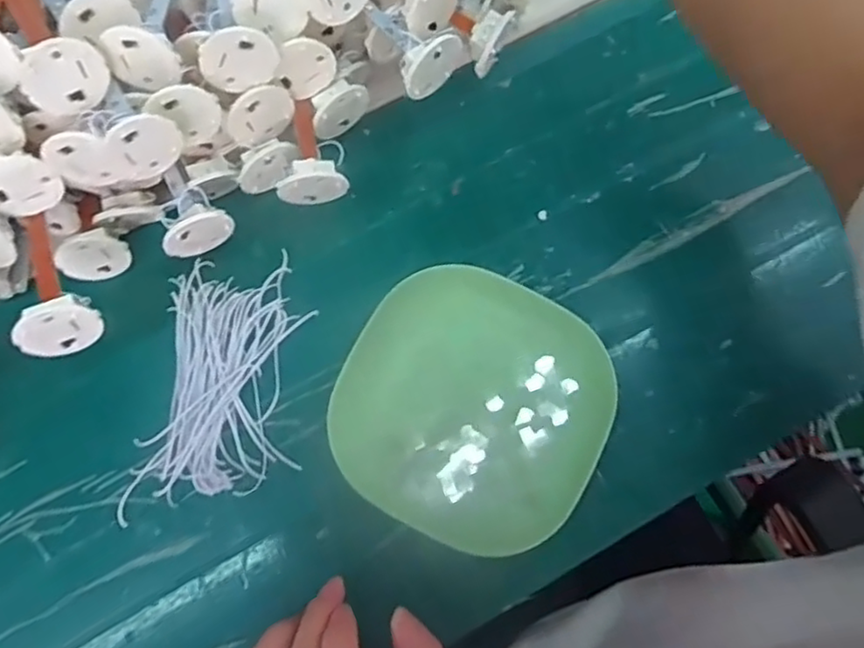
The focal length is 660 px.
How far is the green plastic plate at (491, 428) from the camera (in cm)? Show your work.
Opposite edges: (352, 348), (595, 470)
Physical span ≈ 15.1 cm
Span in the image = √((595 − 352)² + (470 − 348)²) = 272 px
Depth = focal length × physical span / span in the image = 660 × 15.1 / 272 = 36.6 cm
